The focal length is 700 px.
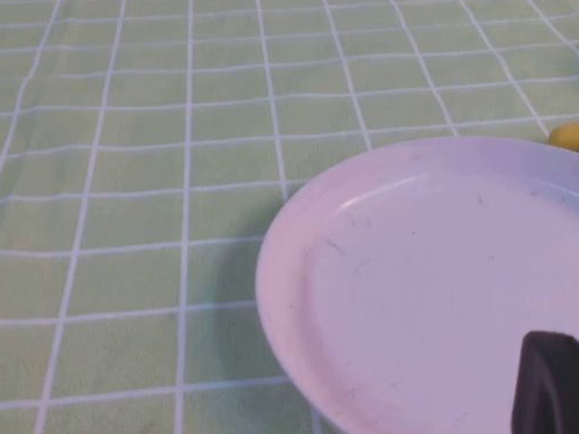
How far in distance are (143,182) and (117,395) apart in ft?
0.417

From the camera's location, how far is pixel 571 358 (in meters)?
0.098

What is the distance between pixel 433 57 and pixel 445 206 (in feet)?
0.495

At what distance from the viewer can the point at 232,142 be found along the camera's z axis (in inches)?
14.69

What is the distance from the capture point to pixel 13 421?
0.246 metres

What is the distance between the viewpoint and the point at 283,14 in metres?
0.491

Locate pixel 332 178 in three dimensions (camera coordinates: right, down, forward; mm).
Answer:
(20, -18, 321)

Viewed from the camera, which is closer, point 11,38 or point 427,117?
point 427,117

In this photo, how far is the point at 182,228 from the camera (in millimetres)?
321

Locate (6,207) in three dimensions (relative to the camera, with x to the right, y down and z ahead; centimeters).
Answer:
(-13.5, -0.4, 33.9)

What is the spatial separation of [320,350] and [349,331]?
0.048 feet

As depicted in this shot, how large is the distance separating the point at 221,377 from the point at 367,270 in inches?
3.05

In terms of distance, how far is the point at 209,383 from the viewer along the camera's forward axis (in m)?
0.255

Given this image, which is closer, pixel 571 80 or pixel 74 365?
pixel 74 365

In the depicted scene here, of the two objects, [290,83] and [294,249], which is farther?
[290,83]

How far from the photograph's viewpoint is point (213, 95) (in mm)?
412

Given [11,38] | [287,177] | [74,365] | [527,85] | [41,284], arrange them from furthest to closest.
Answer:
[11,38] > [527,85] > [287,177] > [41,284] > [74,365]

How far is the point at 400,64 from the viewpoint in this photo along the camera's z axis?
431 mm

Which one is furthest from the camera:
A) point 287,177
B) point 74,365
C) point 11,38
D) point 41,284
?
point 11,38

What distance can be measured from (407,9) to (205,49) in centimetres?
14.4

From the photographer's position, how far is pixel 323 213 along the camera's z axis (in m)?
0.313

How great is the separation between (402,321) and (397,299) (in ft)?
0.039

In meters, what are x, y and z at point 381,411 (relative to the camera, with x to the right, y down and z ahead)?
(0.032, 0.067, 0.240)
